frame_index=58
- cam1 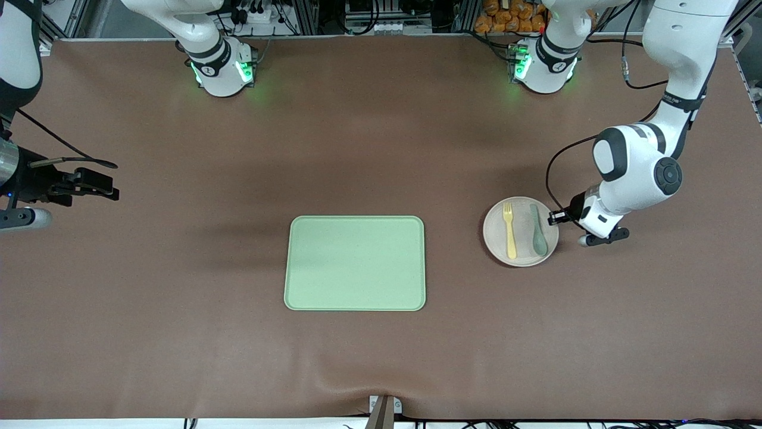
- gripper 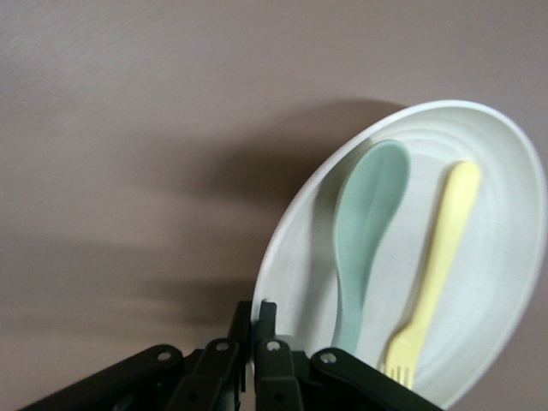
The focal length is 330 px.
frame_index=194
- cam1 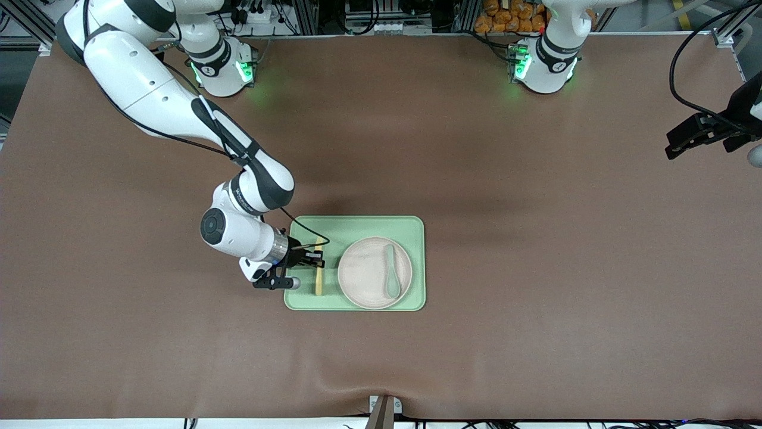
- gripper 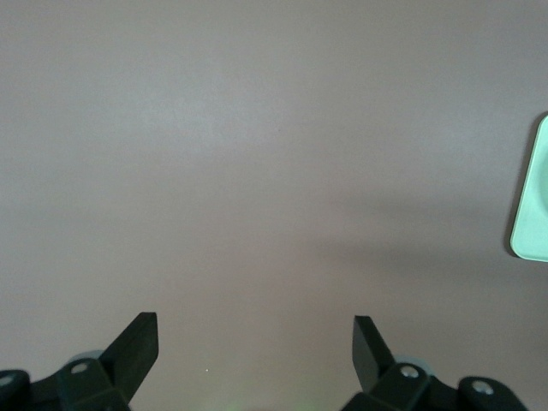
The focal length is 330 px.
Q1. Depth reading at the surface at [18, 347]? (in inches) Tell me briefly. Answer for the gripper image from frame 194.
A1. Somewhere near 28.1 inches.

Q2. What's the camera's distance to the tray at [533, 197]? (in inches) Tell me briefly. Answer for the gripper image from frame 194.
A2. 23.1 inches.

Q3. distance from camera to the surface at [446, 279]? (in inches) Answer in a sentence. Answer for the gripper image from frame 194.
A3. I'd estimate 24.7 inches.

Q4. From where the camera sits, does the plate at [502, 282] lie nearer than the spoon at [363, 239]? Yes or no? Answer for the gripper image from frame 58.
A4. No

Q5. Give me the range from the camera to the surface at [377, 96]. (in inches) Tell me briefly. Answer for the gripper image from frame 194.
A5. Around 23.0 inches.

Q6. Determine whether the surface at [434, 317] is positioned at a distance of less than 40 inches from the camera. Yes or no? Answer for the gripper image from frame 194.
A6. Yes

